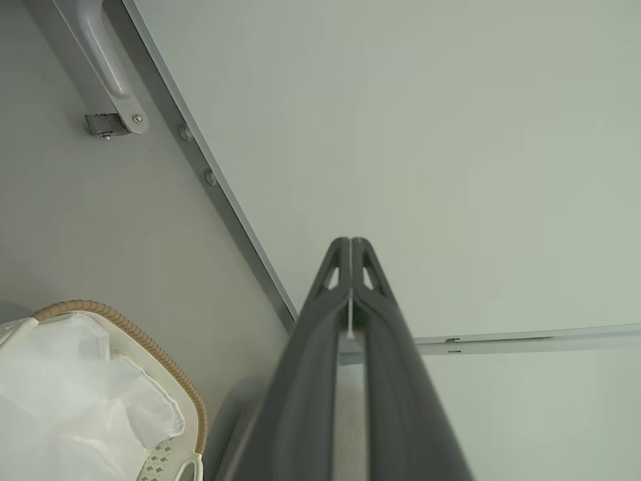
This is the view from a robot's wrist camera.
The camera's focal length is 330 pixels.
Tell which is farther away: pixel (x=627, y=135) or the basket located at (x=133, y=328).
pixel (x=627, y=135)

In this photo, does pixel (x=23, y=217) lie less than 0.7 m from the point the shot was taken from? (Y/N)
Y

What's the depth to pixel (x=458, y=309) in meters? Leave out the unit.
0.791

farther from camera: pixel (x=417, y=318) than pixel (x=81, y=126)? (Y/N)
Y

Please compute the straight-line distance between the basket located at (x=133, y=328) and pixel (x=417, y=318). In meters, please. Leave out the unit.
0.655

